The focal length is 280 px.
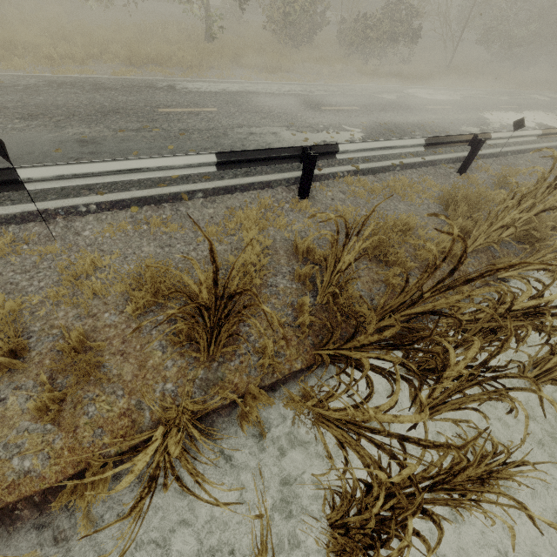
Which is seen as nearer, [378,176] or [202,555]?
[202,555]

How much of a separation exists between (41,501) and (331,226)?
4874 mm

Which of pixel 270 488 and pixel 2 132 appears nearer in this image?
pixel 270 488

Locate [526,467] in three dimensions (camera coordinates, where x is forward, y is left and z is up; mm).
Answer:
(3227, -2869, -2193)

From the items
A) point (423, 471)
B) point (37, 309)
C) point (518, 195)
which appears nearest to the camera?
point (423, 471)

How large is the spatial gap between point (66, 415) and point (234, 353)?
63.3 inches

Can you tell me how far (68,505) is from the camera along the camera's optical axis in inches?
91.0

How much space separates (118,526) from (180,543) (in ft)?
1.77

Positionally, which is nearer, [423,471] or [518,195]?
[423,471]

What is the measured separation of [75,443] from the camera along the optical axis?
8.04 ft

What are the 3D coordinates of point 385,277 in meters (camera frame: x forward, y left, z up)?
(4.22, -1.63, 0.02)

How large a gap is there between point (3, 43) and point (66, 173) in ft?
35.4

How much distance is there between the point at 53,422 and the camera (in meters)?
2.46

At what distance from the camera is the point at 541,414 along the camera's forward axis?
12.2ft

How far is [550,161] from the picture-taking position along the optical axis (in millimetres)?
9352

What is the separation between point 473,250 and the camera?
204 inches

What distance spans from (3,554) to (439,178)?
9285mm

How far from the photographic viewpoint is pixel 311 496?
2.75 m

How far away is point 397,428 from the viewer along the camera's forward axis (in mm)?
3316

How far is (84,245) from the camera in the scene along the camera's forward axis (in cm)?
394

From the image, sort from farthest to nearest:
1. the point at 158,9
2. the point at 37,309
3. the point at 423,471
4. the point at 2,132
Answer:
1. the point at 158,9
2. the point at 2,132
3. the point at 37,309
4. the point at 423,471

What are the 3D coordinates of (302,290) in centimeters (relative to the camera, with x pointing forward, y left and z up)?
(391, -34, -16)

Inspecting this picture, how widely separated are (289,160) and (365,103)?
24.4 ft
